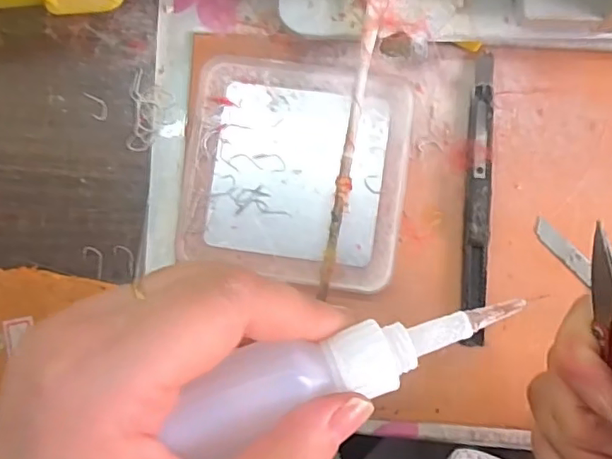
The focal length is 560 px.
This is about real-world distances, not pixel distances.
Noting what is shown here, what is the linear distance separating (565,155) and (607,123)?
2.6 cm

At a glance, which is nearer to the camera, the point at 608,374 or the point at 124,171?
the point at 608,374

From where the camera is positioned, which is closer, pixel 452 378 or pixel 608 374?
pixel 608 374

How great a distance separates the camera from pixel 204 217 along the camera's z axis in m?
0.279

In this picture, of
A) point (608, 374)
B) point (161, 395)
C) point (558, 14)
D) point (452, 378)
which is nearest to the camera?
point (161, 395)

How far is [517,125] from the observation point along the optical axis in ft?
0.909

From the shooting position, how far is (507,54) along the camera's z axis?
0.923 ft

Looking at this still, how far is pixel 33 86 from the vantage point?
11.55 inches

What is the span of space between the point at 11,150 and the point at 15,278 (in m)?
0.069

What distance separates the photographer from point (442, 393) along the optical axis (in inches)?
10.59

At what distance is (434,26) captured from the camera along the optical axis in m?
0.261

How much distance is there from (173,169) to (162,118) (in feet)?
0.093

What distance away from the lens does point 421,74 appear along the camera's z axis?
0.281 metres

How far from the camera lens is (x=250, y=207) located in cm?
27.9

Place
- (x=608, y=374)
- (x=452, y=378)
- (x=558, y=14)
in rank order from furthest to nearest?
(x=452, y=378) → (x=558, y=14) → (x=608, y=374)

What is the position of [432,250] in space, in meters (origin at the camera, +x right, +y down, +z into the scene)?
(0.062, 0.010, 0.276)

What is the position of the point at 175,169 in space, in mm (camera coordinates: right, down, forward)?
(-67, -31, 286)

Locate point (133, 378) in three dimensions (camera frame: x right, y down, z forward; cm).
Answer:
(-3.9, 3.4, 12.7)

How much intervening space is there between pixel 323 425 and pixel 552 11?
20.1 cm

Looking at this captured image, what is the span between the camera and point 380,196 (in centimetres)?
27.7

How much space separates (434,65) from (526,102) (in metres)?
0.049

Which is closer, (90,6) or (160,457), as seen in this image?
(160,457)

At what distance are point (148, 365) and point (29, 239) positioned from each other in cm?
19.0
